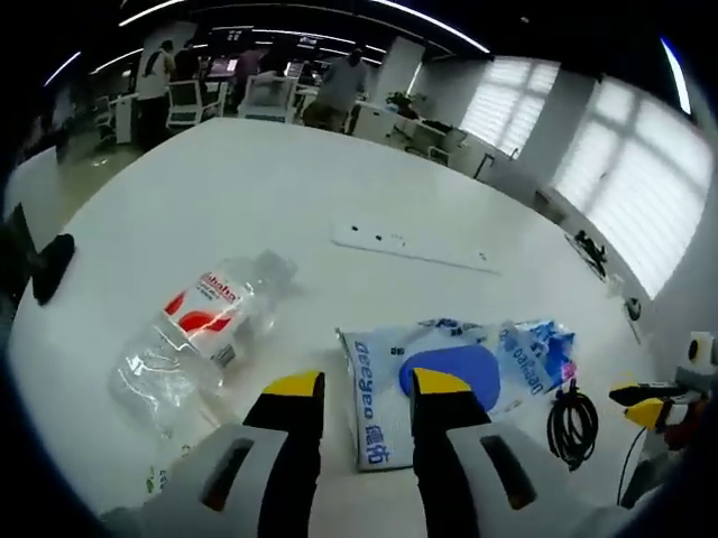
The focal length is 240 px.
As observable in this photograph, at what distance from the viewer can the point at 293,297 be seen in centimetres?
20.6

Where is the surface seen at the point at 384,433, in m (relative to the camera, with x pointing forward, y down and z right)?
(0.132, 0.113, 0.012)

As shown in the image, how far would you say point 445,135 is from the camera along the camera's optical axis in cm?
271.2

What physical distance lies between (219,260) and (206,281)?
96 millimetres

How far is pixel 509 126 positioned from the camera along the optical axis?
8.434 ft

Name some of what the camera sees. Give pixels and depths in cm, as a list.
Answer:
- wipes pack [477, 364]: 19.7 cm
- bottle [196, 332]: 10.0 cm

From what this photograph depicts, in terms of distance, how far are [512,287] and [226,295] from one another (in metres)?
0.394

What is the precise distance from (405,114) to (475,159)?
3.854ft

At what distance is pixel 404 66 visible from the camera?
4013mm

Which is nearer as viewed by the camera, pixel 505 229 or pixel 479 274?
pixel 479 274

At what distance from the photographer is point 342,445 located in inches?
5.03

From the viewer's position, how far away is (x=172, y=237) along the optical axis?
0.200 m

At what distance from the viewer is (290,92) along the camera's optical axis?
1.642 metres

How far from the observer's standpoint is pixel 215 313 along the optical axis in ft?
0.366

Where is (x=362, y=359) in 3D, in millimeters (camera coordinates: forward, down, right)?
(165, 68, -3)

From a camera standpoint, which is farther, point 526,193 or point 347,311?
point 526,193

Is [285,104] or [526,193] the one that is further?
[285,104]

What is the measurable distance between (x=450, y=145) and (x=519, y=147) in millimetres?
1028
